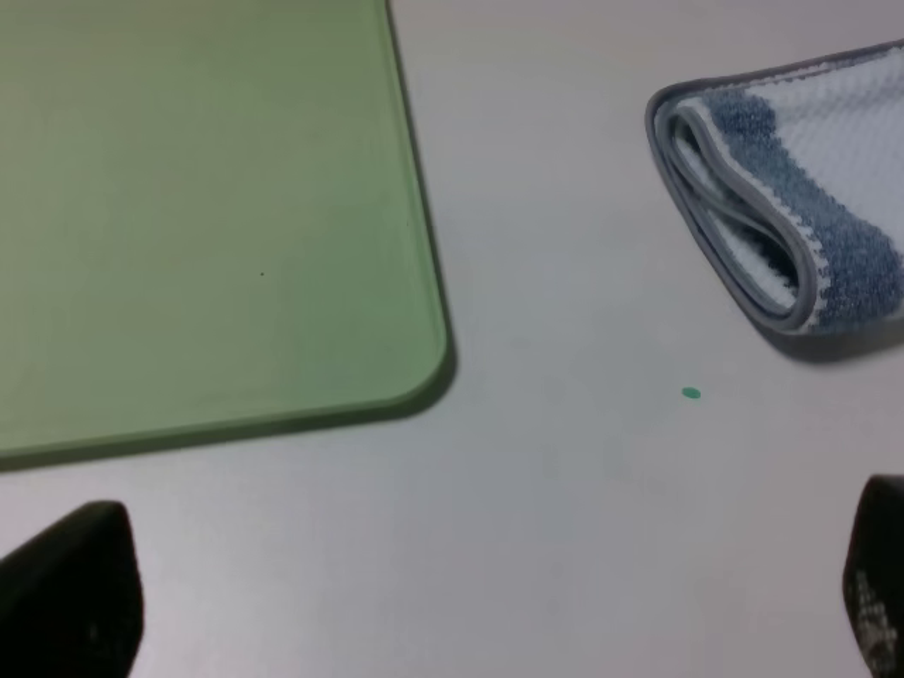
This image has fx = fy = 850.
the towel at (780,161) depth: 43 centimeters
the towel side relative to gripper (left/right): right
